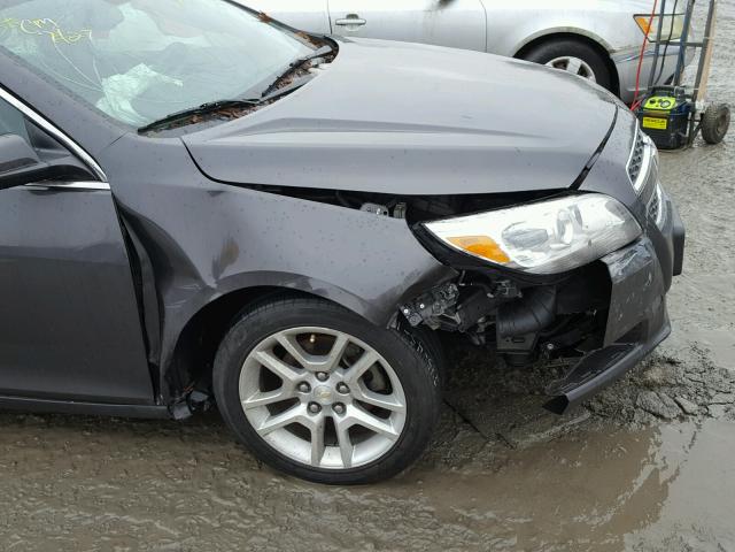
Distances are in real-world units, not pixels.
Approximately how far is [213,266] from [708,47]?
4315 mm

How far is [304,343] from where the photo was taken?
2.46 meters

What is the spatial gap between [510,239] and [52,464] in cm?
178

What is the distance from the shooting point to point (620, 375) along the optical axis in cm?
245

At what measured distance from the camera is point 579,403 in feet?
7.89

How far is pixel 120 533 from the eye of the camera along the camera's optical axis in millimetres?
2447

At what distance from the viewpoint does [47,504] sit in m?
2.57

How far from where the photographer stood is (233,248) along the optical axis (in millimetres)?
2256

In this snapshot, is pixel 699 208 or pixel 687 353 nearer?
pixel 687 353

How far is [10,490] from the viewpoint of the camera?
2.63 meters

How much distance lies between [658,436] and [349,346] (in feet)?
3.82

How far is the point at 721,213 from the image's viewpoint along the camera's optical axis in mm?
4363

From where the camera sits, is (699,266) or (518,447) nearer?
(518,447)

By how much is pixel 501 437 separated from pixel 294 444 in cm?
74

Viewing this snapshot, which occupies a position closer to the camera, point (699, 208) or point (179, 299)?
point (179, 299)

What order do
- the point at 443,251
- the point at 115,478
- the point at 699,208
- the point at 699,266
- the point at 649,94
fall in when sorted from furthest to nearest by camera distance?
the point at 649,94
the point at 699,208
the point at 699,266
the point at 115,478
the point at 443,251

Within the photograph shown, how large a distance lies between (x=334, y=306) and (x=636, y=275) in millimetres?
918

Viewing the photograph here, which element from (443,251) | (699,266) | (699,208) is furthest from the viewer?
(699,208)

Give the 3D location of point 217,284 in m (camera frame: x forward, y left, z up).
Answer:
(2.29, 0.44, -0.03)

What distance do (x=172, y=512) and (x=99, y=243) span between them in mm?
902

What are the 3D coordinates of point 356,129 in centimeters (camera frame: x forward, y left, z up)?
(243, 3, 46)

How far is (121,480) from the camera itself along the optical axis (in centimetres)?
266

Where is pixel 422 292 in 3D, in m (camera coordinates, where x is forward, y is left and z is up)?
(2.21, -0.16, -0.05)
